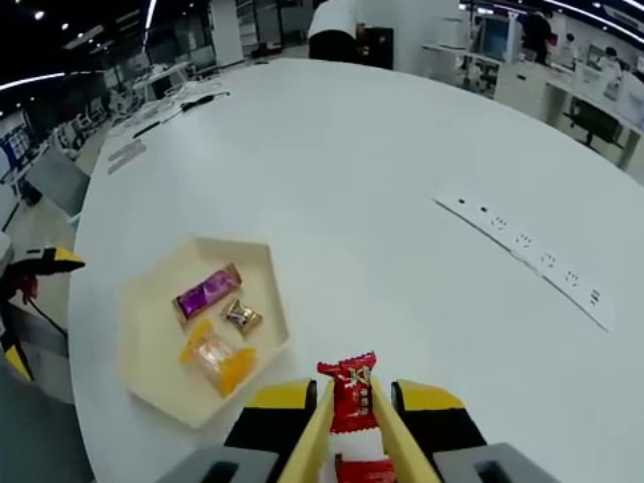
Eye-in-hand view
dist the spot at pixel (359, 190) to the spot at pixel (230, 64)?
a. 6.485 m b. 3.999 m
a
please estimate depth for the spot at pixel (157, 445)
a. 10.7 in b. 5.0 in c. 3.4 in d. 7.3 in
d
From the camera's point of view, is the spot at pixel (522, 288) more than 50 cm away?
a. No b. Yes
a
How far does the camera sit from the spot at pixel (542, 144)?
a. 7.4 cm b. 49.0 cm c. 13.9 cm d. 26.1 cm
b
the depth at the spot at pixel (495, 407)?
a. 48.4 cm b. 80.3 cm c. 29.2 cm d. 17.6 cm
d
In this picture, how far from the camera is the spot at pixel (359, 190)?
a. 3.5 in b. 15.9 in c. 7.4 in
b
